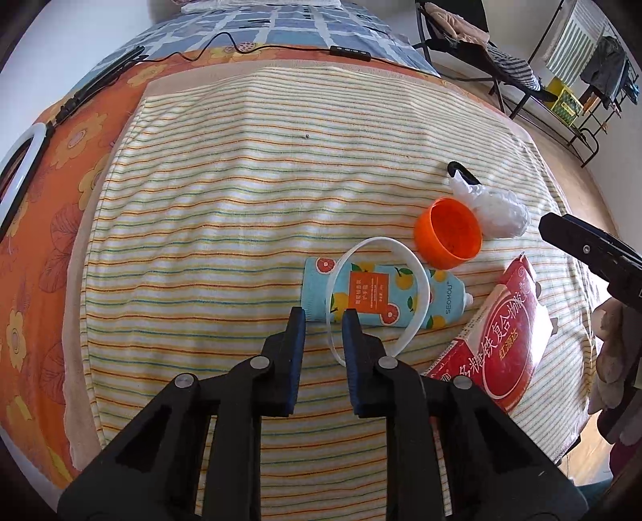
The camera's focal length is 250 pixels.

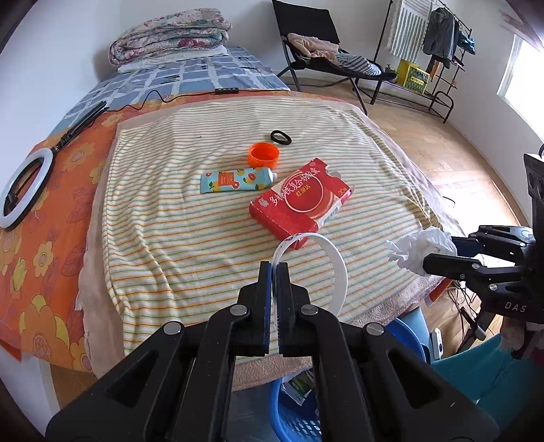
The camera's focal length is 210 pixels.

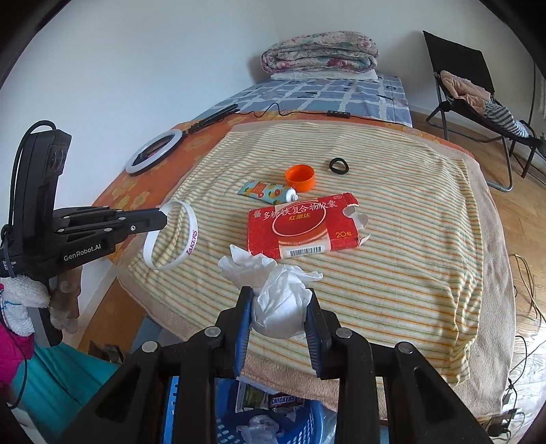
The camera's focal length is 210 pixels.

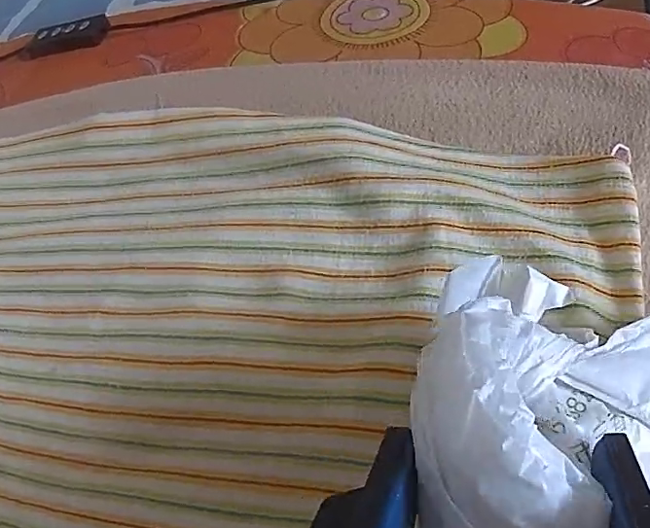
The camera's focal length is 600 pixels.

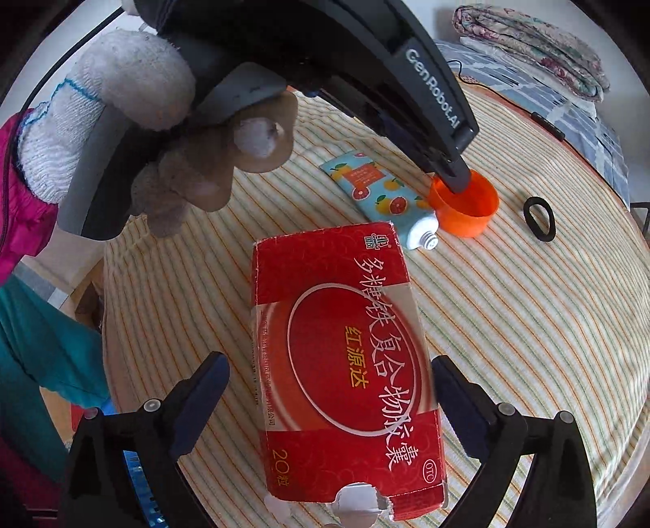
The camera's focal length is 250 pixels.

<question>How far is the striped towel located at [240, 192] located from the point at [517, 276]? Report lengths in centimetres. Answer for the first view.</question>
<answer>~20.9 cm</answer>
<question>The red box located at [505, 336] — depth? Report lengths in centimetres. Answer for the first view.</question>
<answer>~12.3 cm</answer>
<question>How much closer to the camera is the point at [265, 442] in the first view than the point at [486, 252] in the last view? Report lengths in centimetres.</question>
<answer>3.6 cm</answer>
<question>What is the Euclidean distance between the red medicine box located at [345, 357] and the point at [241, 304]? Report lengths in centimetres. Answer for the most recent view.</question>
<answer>~7.4 cm</answer>
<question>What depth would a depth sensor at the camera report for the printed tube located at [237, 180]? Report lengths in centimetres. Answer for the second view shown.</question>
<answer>~28.6 cm</answer>
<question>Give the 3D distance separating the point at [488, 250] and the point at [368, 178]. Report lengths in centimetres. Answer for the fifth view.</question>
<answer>~9.5 cm</answer>
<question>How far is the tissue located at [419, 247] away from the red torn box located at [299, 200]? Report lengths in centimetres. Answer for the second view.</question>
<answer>~15.6 cm</answer>
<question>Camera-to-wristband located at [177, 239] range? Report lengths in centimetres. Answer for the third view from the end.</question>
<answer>~31.5 cm</answer>
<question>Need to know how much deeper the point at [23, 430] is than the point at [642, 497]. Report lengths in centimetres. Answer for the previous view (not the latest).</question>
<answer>~10.5 cm</answer>
